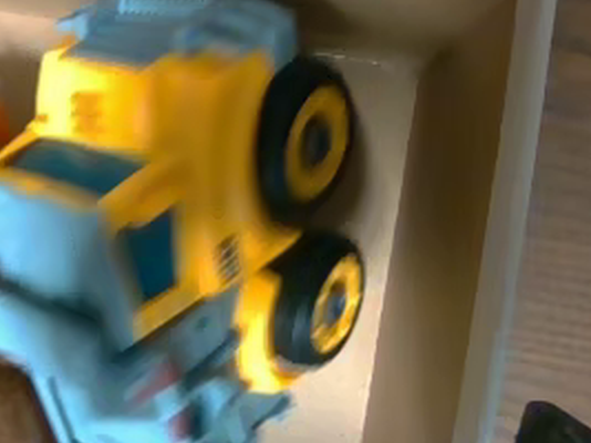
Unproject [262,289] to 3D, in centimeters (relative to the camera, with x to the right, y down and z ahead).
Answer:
(-0.7, 1.4, 15.3)

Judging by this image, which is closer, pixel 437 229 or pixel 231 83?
pixel 231 83

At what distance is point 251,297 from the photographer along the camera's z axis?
0.152 metres

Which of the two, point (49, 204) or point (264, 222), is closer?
point (49, 204)

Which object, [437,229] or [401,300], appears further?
[401,300]

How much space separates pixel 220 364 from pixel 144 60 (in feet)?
0.204

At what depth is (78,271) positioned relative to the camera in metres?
0.117

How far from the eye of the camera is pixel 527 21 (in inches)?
4.70

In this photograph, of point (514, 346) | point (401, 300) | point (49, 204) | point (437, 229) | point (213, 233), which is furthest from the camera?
point (514, 346)

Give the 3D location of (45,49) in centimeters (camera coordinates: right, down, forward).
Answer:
(-7.6, -5.2, 21.0)

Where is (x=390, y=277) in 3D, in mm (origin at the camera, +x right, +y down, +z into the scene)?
(27, 16, 209)

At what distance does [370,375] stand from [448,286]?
0.080m

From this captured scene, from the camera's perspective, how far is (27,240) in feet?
0.390

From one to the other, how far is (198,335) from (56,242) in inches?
1.39

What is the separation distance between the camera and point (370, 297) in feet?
0.701

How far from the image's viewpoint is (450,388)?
0.130 m

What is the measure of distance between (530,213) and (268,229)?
0.097 metres

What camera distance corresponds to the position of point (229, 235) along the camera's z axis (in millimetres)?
141

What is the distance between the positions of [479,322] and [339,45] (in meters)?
0.099

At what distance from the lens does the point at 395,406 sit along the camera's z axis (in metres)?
0.177

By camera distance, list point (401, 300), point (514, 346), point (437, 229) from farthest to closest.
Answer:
point (514, 346) → point (401, 300) → point (437, 229)

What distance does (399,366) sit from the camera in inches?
7.01

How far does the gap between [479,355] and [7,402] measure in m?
0.099
